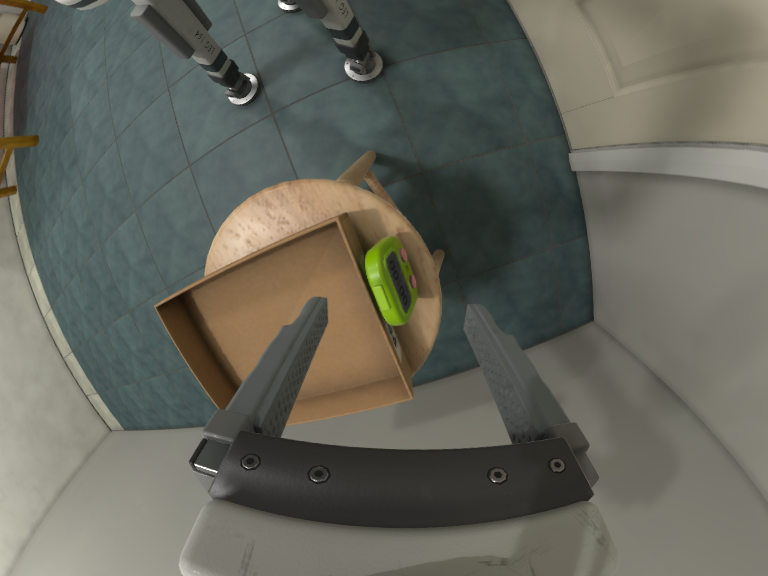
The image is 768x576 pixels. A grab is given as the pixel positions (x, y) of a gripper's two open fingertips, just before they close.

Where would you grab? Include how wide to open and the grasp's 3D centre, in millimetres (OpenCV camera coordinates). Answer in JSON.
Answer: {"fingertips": [[358, 292], [419, 268]], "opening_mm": 57, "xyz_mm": [4, -6, 250]}

